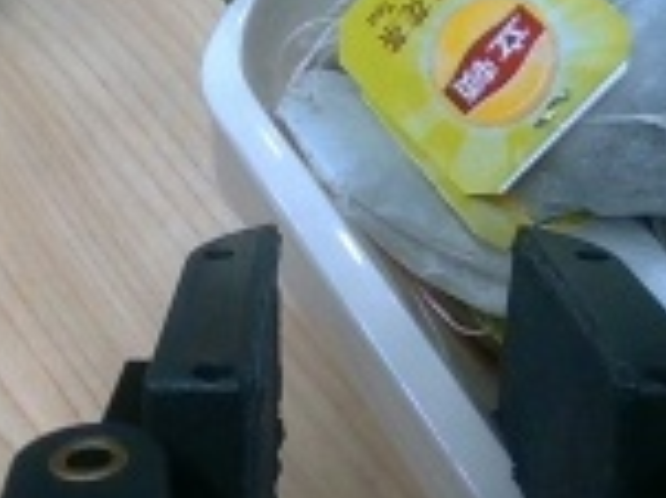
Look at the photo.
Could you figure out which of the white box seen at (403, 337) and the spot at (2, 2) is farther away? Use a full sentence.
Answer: Checking the white box seen at (403, 337) against the spot at (2, 2), the farther from the camera turns out to be the spot at (2, 2).
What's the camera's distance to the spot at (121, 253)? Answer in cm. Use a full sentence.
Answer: The spot at (121, 253) sits 18.4cm from the camera.
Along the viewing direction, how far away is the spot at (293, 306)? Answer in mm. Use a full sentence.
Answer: The camera is separated from the spot at (293, 306) by 179mm.
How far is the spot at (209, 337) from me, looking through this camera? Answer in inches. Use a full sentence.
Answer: The z-distance from the camera to the spot at (209, 337) is 3.2in.
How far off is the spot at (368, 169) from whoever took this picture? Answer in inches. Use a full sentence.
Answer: The distance from the camera to the spot at (368, 169) is 4.9in.
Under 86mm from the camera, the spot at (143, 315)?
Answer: No.
